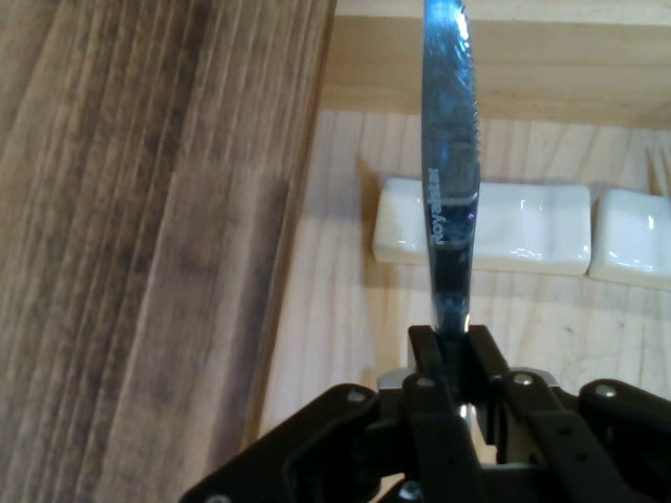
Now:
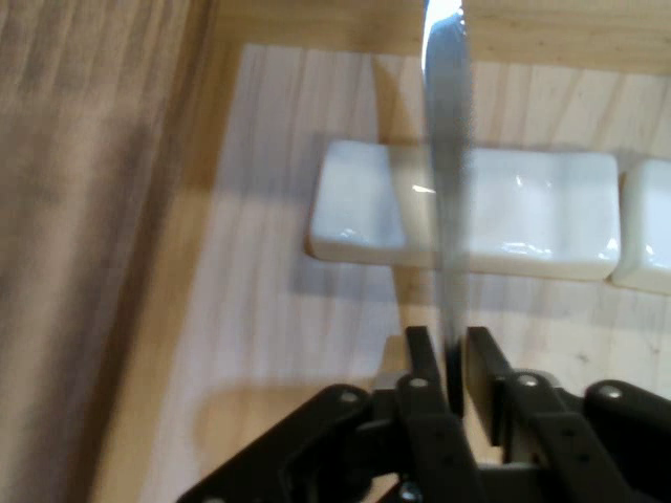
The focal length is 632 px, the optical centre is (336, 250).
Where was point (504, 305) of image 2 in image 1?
[512, 294]
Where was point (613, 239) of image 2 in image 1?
[586, 246]
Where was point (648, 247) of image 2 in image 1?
[611, 252]
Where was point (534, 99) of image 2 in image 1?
[532, 145]
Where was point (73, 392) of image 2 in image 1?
[252, 329]
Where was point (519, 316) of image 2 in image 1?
[522, 302]
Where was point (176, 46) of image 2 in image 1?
[300, 132]
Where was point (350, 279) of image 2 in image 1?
[401, 277]
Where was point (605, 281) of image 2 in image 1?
[584, 275]
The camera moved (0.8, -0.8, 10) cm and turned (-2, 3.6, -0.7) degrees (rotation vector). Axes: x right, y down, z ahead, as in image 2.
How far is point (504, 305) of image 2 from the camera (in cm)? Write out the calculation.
In image 1: (512, 294)
Lens distortion: small
Corrected for the turn = (512, 294) rotated by (2, -3.6, 0.7) degrees = (469, 273)
Disparity in x = 469 - 504 = -35 px
Pixels from centre = 469 - 336 = 133 px
Depth = (focal length * move right - pixels from centre * move ahead) / disparity = (632 * 0.8 - 133 * 10) / (-35) = (505.6 - 1330) / (-35) = -824.4 / (-35) = 23.6 cm
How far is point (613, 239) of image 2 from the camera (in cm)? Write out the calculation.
In image 1: (586, 246)
Lens distortion: small
Corrected for the turn = (586, 246) rotated by (2, -3.6, 0.7) degrees = (541, 227)
Disparity in x = 541 - 613 = -72 px
Pixels from centre = 541 - 336 = 205 px
Depth = (focal length * move right - pixels from centre * move ahead) / disparity = (632 * 0.8 - 205 * 10) / (-72) = (505.6 - 2050) / (-72) = -1544.4 / (-72) = 21.5 cm
